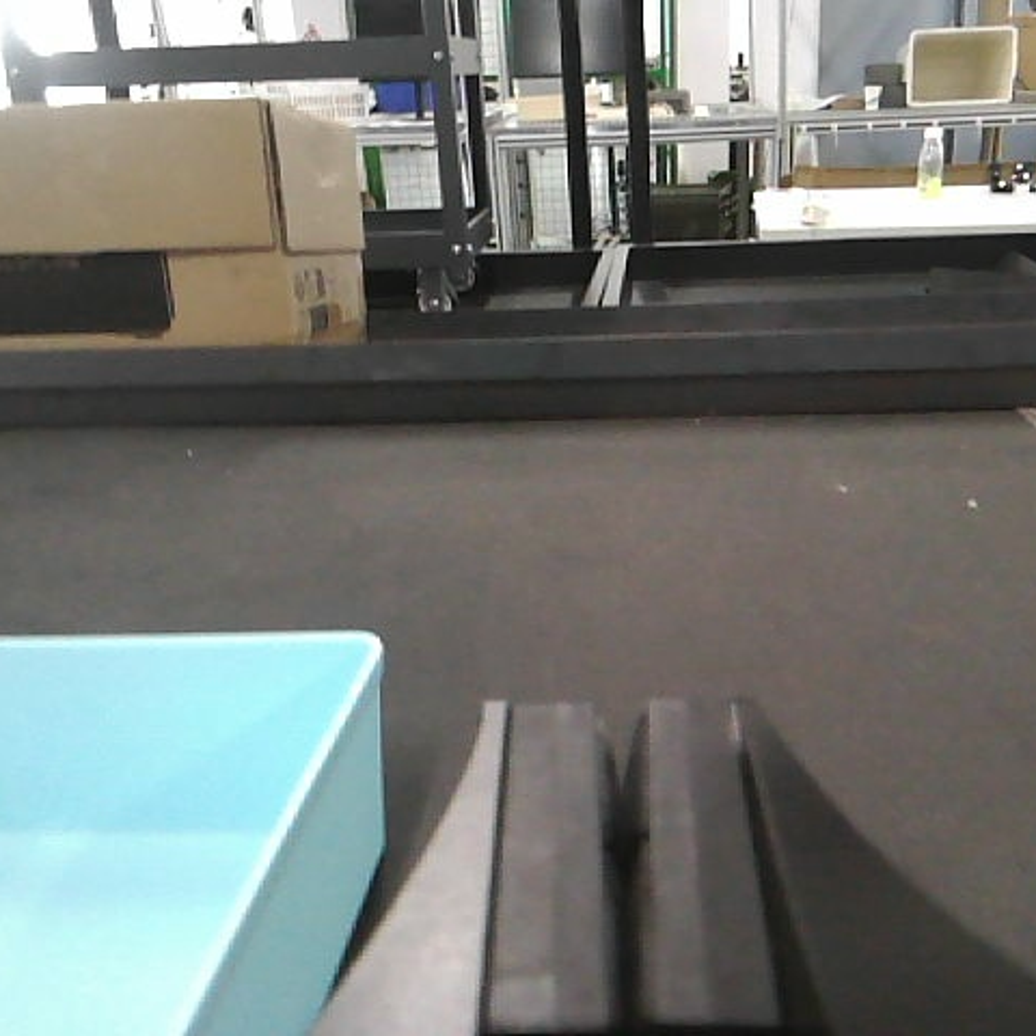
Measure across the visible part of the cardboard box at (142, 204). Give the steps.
Physical span: about 21.3 cm
Opposite edges: (141, 103), (145, 343)
Span in the image = sqrt((145 - 141)^2 + (343 - 103)^2) = 240 px
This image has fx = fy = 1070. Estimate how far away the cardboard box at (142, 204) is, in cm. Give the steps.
Depth = focal length * physical span / span in the image = 1070 * 21.3 / 240 = 95.0 cm
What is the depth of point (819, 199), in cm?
229.8
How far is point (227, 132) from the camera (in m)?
0.94
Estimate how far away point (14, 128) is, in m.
0.94
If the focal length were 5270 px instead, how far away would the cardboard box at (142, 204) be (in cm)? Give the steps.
Depth = focal length * physical span / span in the image = 5270 * 21.3 / 240 = 467.7 cm
